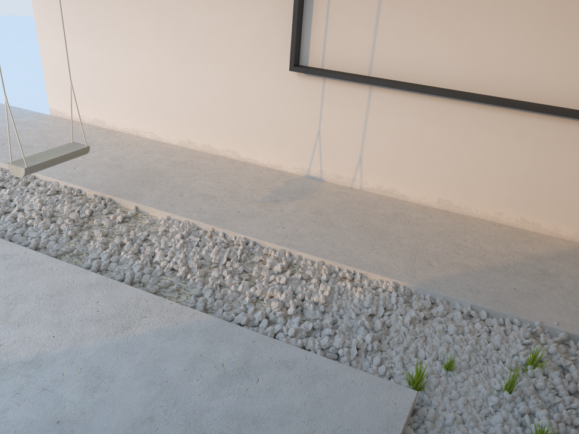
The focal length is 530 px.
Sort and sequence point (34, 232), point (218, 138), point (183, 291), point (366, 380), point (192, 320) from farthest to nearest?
point (218, 138)
point (34, 232)
point (183, 291)
point (192, 320)
point (366, 380)

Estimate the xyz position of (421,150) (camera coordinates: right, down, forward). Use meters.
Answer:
(0.87, -0.44, 3.58)

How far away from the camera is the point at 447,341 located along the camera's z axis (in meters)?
2.36

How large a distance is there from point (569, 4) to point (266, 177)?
2112 mm

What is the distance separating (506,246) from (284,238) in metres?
1.35

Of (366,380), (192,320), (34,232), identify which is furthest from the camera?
(34,232)

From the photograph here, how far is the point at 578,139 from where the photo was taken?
10.3 ft

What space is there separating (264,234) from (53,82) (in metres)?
2.88

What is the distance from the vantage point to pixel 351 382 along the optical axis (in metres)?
1.96

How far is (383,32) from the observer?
11.2 feet

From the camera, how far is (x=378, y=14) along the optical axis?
338cm

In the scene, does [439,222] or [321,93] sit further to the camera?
[321,93]

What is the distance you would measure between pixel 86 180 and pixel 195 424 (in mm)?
2425

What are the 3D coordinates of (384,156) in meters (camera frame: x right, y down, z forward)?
(0.66, -0.41, 3.70)

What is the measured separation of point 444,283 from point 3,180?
298 centimetres

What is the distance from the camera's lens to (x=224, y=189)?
12.1ft

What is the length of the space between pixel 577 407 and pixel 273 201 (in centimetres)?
217

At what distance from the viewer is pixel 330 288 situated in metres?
2.66

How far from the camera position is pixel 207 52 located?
4027 millimetres

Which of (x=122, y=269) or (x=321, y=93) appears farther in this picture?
(x=321, y=93)

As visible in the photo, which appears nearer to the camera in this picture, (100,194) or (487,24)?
(487,24)

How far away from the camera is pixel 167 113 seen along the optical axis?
439 centimetres

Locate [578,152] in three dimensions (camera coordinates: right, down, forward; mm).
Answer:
(1694, -375, 3169)
